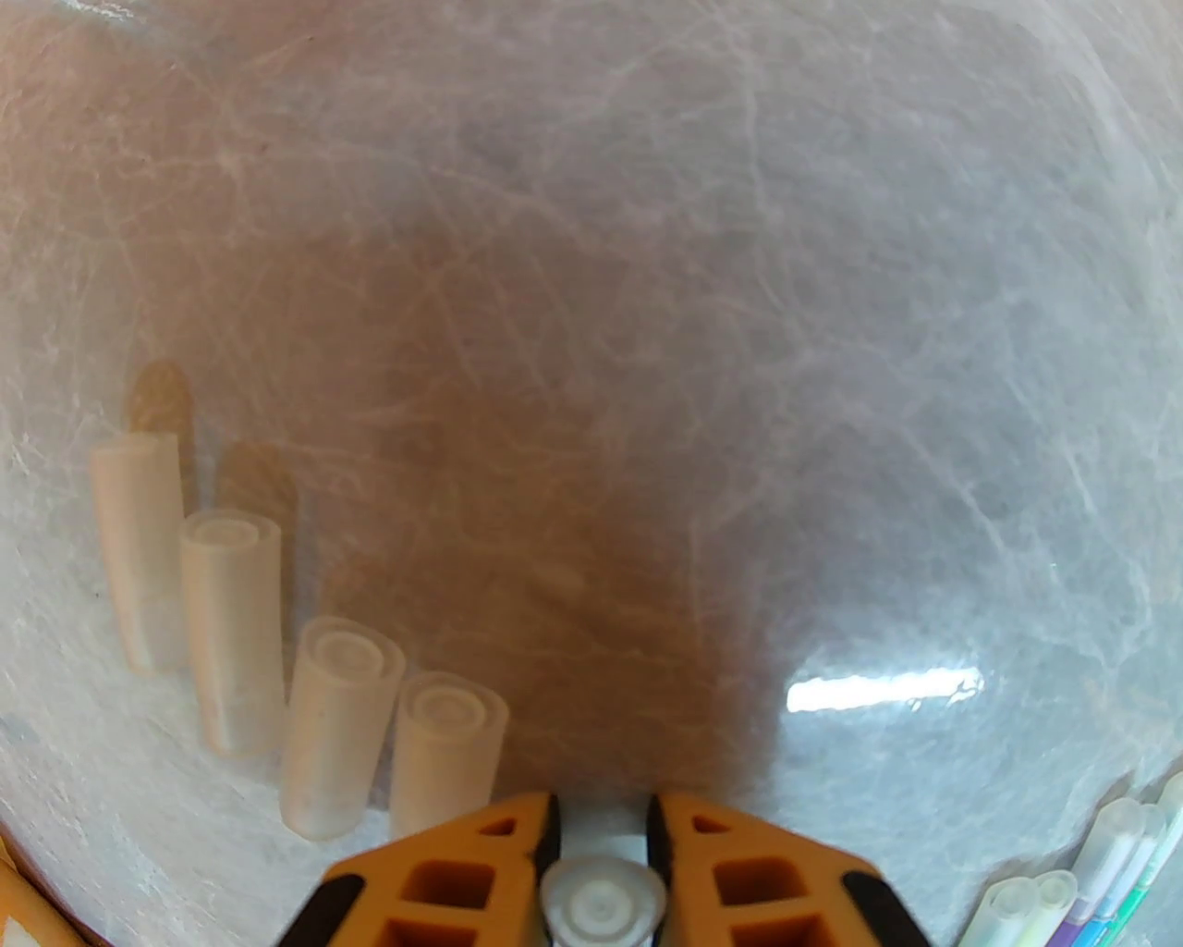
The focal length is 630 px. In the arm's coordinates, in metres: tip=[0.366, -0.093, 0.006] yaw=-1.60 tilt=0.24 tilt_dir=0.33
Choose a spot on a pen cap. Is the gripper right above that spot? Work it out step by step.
Pen cap: at (351, 669)
Spot straight below the gripper: (555, 785)
Offset right in the picture ≈ -0.028 m
Offset up in the picture ≈ 0.024 m
Picture right, in the arm's axes = (cos(yaw), sin(yaw)) = (cos(-1.60), sin(-1.60)) = (-0.029, -1.000)
Picture up, in the arm's axes = (-sin(yaw), cos(yaw)) = (1.000, -0.029)
Move = offset right · picture right + offset up · picture up = -0.028 · (-0.029, -1.000) + 0.024 · (1.000, -0.029) = (0.025, 0.027) m
New position = tip + move = (0.366, -0.093) + (0.025, 0.027) = (0.391, -0.066) m
Length of the move = √(0.025² + 0.027²) = 0.037 m
Lined up (within 0.02 m)? 0.037 ≥ 0.02, so no
